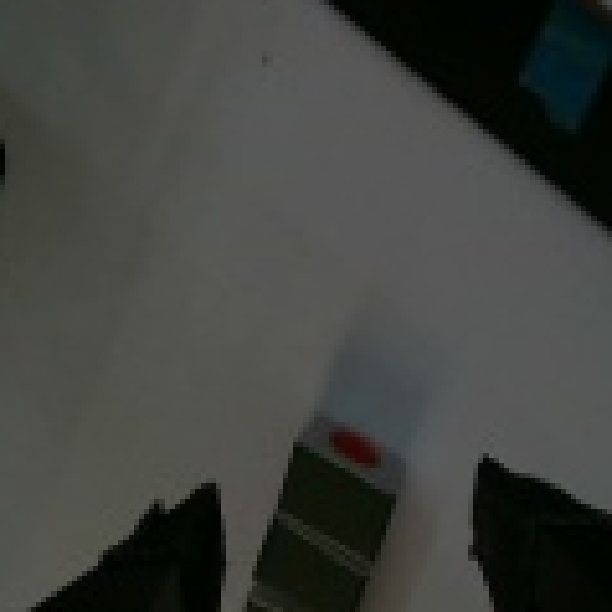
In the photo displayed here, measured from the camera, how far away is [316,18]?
0.287 metres

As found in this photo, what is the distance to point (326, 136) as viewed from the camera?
0.288 m

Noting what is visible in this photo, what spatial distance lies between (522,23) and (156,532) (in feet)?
0.666

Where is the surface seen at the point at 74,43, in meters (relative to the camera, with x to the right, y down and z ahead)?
(-0.086, -0.072, 0.307)

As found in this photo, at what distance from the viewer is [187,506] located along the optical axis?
128 millimetres

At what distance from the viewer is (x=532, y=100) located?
273 mm

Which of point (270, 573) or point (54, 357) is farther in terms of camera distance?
point (54, 357)

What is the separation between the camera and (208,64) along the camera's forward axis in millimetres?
296

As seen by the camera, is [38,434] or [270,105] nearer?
[270,105]

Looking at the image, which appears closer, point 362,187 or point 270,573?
point 270,573

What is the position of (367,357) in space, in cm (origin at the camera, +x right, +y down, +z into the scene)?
(2.2, 1.4, 28.9)

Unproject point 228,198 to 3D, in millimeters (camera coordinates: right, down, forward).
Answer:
(-28, -29, 297)

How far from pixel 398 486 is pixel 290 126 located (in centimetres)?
10.2

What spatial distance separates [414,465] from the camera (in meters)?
0.287

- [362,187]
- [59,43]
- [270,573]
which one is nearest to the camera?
[270,573]

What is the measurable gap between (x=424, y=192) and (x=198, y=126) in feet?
0.275

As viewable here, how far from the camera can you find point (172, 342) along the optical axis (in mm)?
305

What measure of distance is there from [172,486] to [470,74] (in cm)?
15.6

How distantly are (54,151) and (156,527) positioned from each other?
21.4 cm

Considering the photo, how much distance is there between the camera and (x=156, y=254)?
11.98 inches

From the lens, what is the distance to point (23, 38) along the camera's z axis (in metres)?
0.311

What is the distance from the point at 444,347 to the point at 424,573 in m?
0.063

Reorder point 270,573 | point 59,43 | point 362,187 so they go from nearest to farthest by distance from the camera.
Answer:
point 270,573
point 362,187
point 59,43
